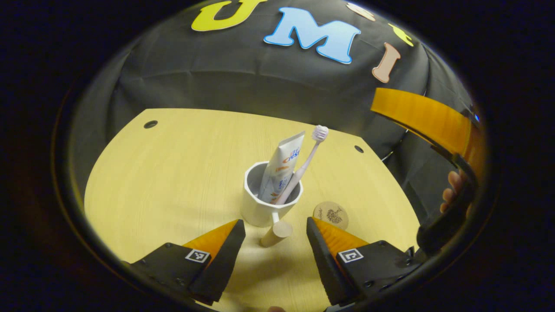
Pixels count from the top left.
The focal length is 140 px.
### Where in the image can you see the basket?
I can't spot any basket.

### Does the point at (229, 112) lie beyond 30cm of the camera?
Yep.

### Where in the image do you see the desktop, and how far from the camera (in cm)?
(173, 173), 25cm

